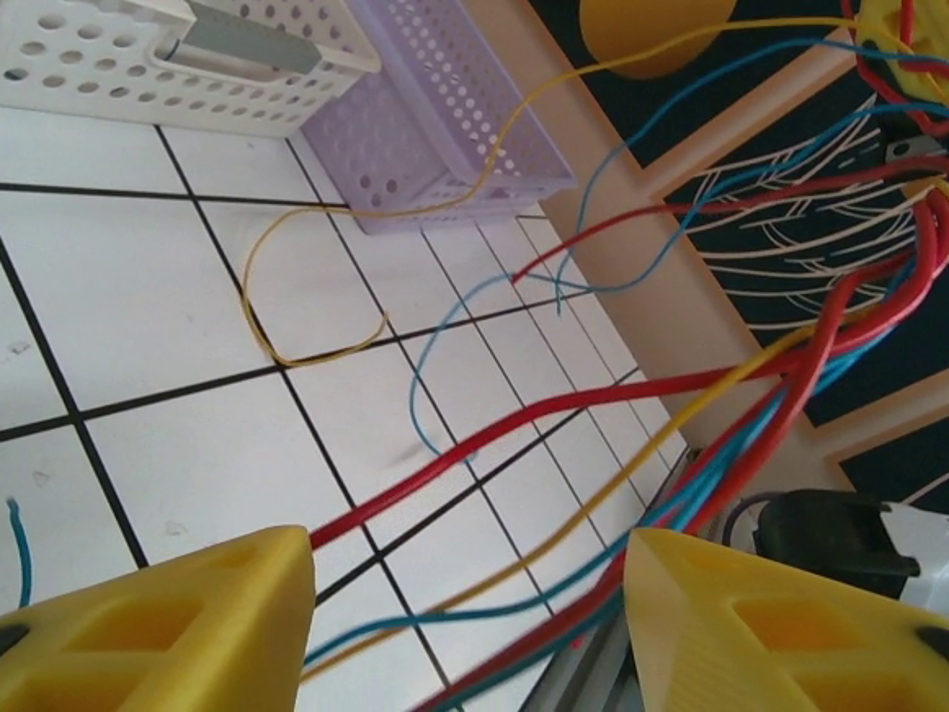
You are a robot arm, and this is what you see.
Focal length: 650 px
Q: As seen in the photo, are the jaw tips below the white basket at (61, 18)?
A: Yes.
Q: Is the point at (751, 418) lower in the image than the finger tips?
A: No.
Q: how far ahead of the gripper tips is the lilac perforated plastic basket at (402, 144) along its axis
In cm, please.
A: 33.8 centimeters.
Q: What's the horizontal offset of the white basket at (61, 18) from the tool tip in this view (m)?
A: Left by 0.151 meters.
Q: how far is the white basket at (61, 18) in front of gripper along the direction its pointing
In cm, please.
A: 19.4 centimeters.
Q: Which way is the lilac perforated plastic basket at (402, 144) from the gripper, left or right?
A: Left.
